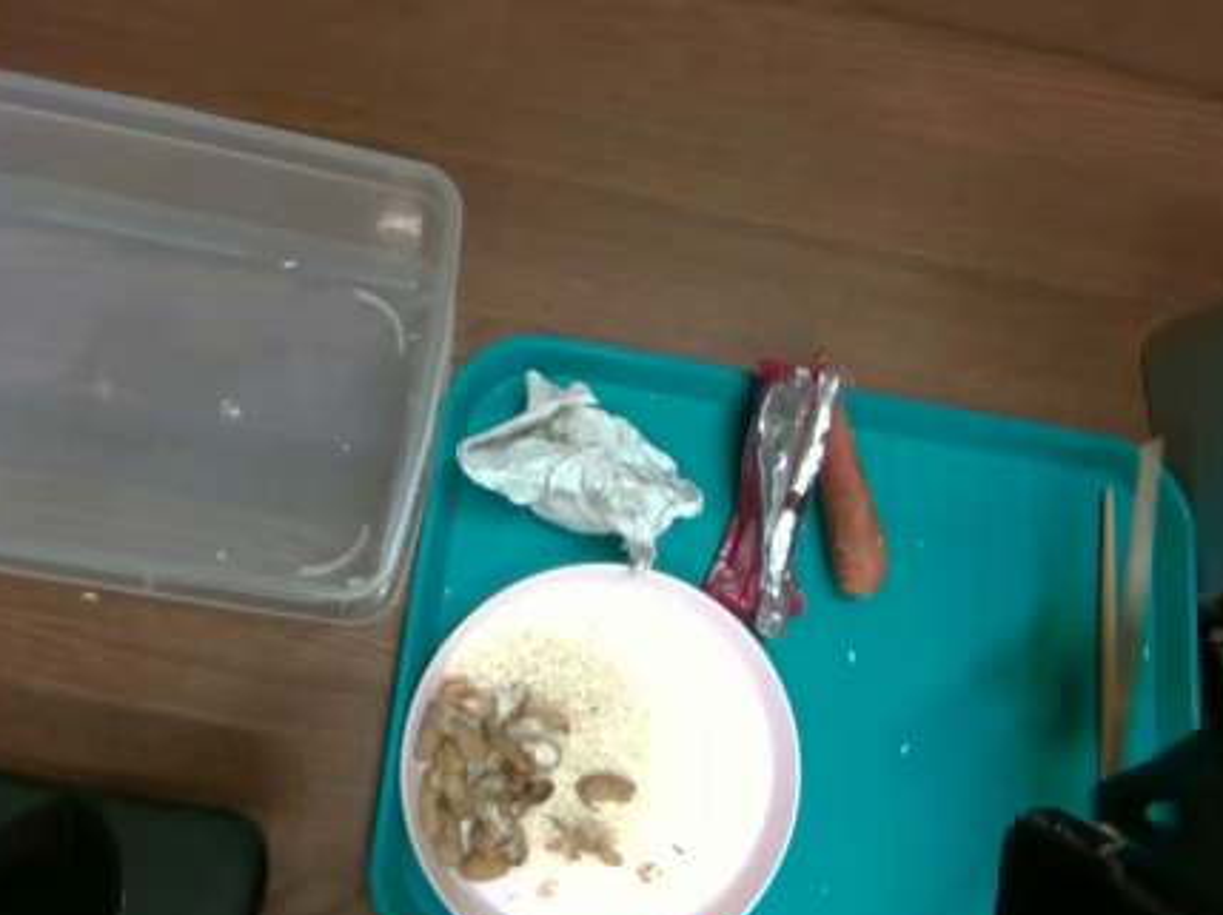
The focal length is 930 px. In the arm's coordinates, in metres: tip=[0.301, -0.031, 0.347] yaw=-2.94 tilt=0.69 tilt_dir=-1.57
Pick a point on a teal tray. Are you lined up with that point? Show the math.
Teal tray: pixel (936, 671)
Going straight down, the gripper lands at: (433, 747)
Error right in the image ~ 0.256 m
Error up in the image ~ 0.039 m
Image right, in the arm's axes = (cos(yaw), sin(yaw)) = (cos(-2.94), sin(-2.94)) = (-0.980, -0.200)
Image up, in the arm's axes = (-sin(yaw), cos(yaw)) = (0.200, -0.980)
Move = error right * image right + error up * image up = 0.256 * (-0.980, -0.200) + 0.039 * (0.200, -0.980) = (-0.243, -0.089) m
Target = tip + move = (0.301, -0.031) + (-0.243, -0.089) = (0.058, -0.120) m
Distance to move = sqrt((-0.243)**2 + (-0.089)**2) = 0.259 m
Lined up (within 0.02 m)? 0.259 >= 0.02, so no
